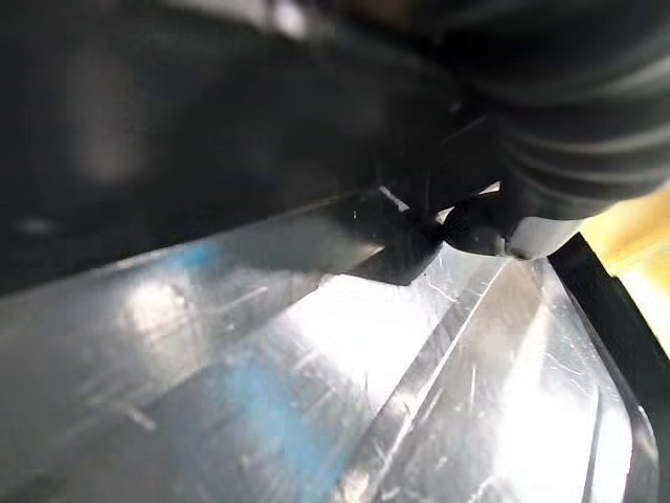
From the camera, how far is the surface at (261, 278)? 6.9 centimetres.
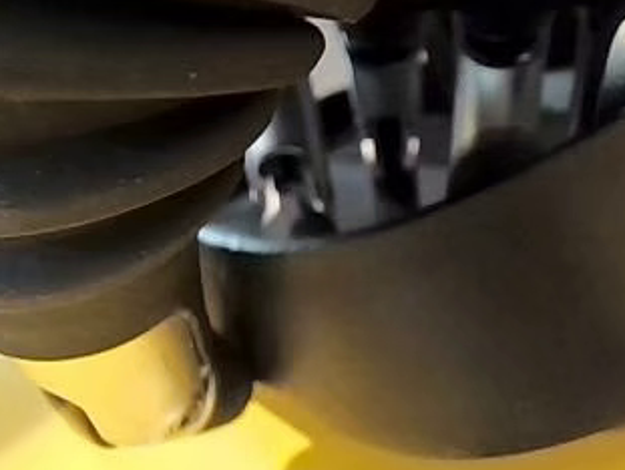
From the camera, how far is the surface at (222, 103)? 6.4 centimetres.
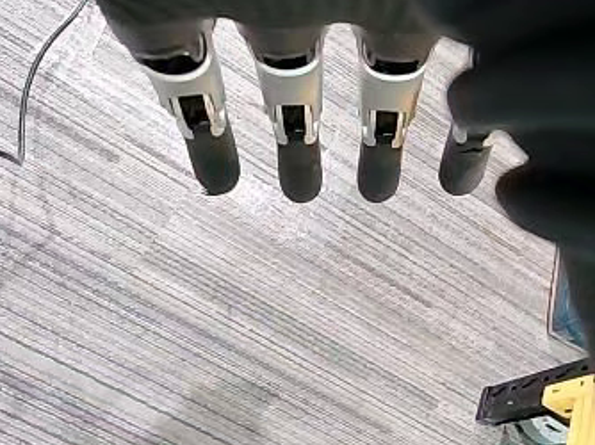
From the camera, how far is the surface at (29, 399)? 51.0 centimetres.
